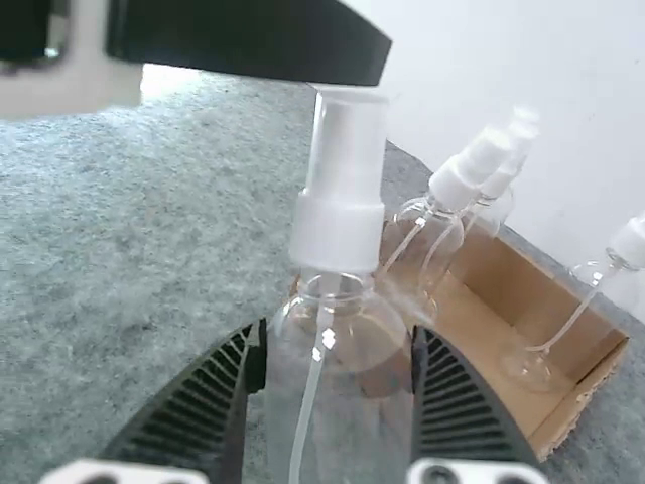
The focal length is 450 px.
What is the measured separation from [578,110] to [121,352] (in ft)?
1.420

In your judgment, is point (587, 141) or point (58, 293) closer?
point (58, 293)

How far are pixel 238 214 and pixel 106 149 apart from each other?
0.357 feet

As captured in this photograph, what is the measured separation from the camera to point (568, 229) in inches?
18.18

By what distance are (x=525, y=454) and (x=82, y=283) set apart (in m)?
0.234

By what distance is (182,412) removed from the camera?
0.095m

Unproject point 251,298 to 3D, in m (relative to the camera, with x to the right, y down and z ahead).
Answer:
(-0.048, 0.034, 0.273)

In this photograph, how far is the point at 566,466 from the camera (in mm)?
249

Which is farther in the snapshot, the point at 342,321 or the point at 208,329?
the point at 208,329

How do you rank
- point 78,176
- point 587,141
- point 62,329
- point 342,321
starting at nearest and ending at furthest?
point 342,321 → point 62,329 → point 78,176 → point 587,141

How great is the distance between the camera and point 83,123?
35.0 cm

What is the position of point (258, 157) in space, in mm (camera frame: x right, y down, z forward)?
(-64, -75, 399)

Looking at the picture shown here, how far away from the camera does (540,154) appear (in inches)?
18.16

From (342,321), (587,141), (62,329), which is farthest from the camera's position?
(587,141)

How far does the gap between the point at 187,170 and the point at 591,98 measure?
365 millimetres

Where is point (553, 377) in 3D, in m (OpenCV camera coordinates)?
(0.148, 0.090, 0.305)

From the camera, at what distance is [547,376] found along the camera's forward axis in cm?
30.4

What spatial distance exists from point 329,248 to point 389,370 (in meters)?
0.038

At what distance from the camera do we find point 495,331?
33.0 cm

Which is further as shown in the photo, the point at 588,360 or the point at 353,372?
the point at 588,360

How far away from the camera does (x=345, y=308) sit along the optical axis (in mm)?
124

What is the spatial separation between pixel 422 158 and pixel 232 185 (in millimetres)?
270

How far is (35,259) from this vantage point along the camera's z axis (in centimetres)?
24.8
